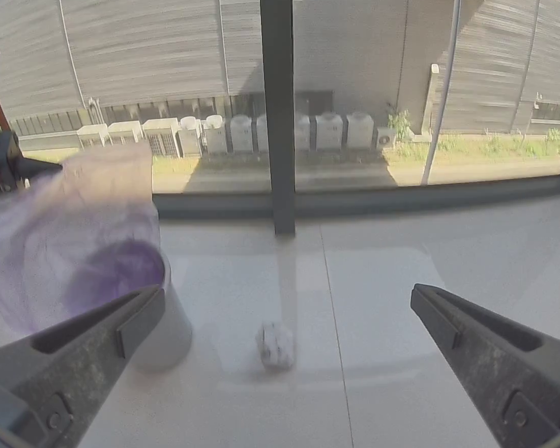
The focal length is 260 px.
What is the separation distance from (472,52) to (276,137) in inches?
26.80

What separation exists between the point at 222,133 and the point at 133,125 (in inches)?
12.48

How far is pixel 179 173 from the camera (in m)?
0.90

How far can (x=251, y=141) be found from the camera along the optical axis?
31.86 inches

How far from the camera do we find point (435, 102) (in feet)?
2.30

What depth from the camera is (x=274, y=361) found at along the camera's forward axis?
571mm

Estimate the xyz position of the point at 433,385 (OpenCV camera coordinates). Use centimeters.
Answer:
(32.2, 36.7, 49.7)

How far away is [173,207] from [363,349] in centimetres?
72.3

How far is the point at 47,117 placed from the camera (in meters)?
0.75

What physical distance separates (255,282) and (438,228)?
2.028 feet

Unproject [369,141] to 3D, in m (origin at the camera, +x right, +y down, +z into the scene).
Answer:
(0.294, -0.261, 0.803)

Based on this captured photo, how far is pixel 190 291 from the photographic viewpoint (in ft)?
2.33

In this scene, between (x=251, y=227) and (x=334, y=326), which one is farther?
(x=251, y=227)

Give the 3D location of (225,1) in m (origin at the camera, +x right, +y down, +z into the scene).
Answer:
(-0.154, -0.571, 0.526)

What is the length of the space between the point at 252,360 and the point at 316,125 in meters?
0.66

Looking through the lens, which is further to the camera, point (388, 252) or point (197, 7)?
point (388, 252)

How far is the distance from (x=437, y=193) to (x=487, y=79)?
0.44 meters

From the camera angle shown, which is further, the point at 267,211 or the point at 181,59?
the point at 267,211

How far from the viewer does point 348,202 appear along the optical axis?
2.885ft

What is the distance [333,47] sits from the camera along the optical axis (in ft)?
1.98

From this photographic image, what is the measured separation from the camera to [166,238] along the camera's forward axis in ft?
2.80
